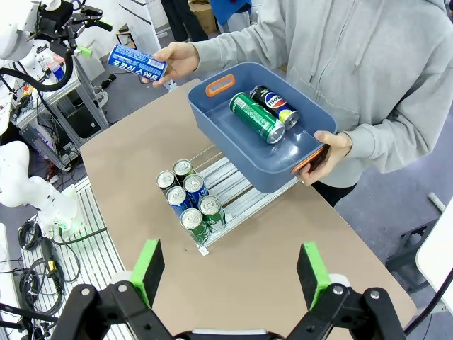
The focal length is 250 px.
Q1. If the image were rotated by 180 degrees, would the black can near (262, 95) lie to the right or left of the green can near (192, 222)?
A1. Left.

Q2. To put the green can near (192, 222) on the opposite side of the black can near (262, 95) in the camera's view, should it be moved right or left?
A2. Right.

